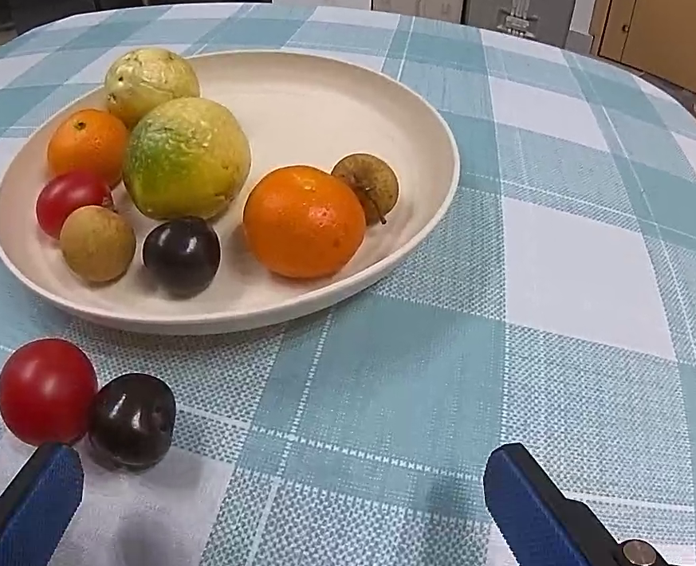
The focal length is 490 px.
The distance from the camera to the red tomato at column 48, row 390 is 11 cm.
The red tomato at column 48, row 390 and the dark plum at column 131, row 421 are 3 cm apart.
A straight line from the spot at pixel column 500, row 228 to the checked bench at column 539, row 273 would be 3 cm long.
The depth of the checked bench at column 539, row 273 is 19 cm.
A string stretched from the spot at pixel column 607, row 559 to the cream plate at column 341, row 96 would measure 25 cm.
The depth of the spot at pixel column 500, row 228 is 21 cm.
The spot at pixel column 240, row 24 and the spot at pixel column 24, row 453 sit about 41 cm from each other.
